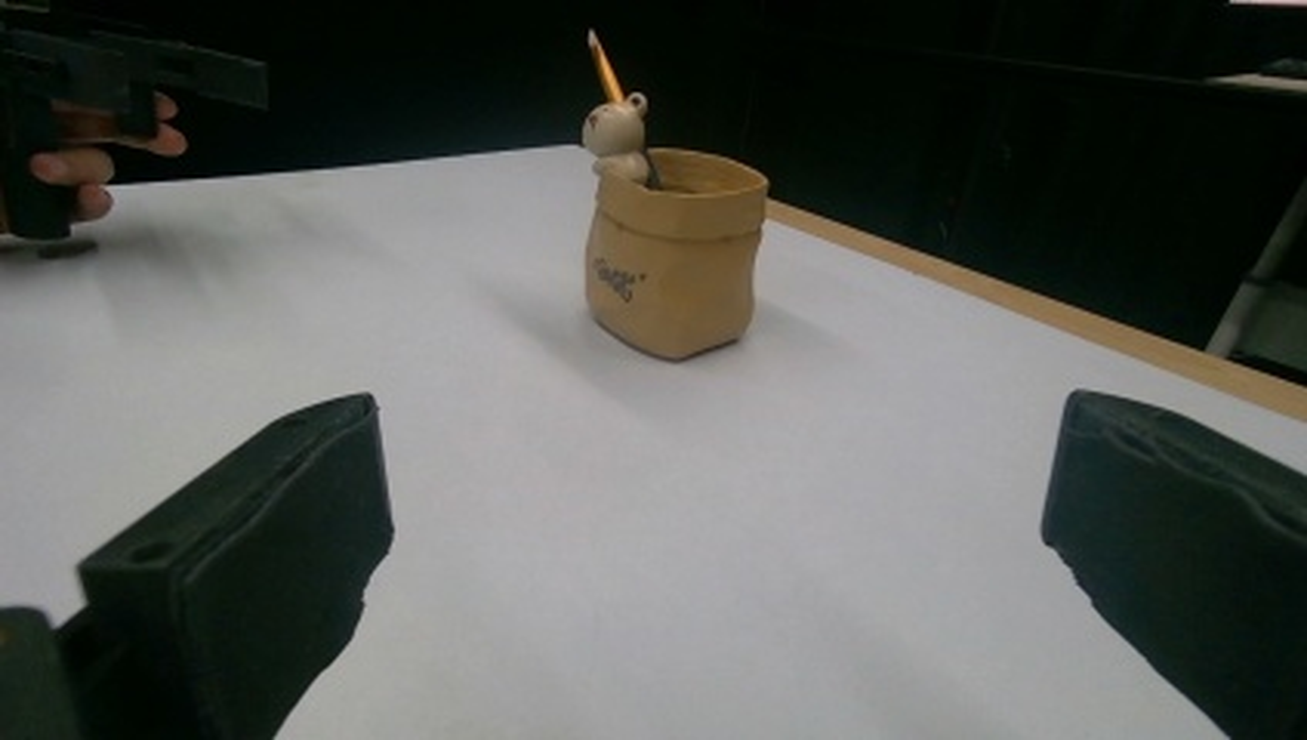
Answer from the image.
Looking at the picture, what's the actual width of the small pen holder near (673, 242) (cm)? Answer in JSON.
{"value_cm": 7.7}

Along the viewing direction, how far away is the small pen holder near (673, 242) (cm)? Answer in JSON.
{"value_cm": 27.8}

